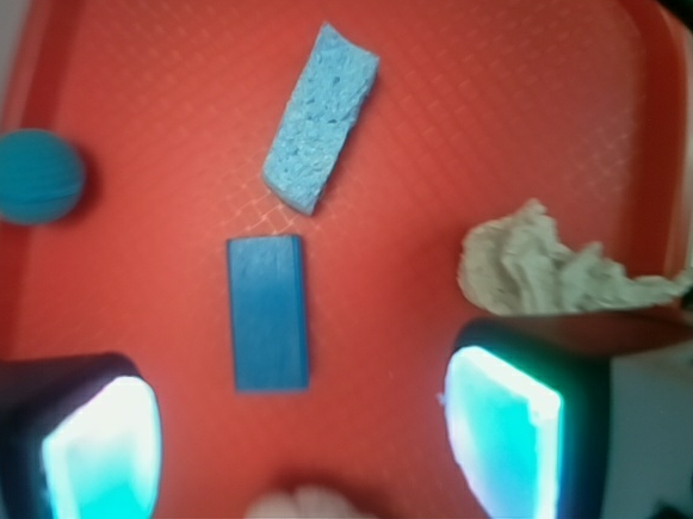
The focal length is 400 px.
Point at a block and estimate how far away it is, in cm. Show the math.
Location: (268, 313)
Edges: (264, 236), (272, 390)
Apparent size = sqrt((272 - 264)**2 + (390 - 236)**2) = 154 px
True size ~ 6.3 cm
Depth = focal length * true size / apparent size = 400 * 6.3 / 154 = 16.4 cm
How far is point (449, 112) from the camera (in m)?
0.168
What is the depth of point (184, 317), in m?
0.176
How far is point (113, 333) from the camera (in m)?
0.179
